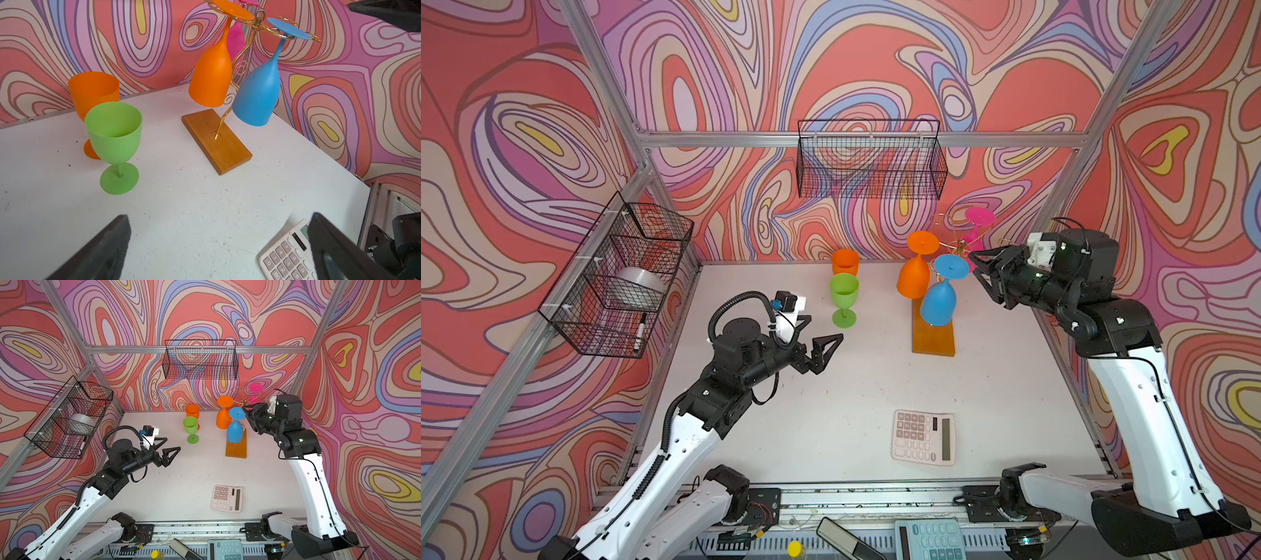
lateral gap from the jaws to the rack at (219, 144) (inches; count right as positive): 0.5
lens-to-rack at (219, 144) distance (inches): 21.1
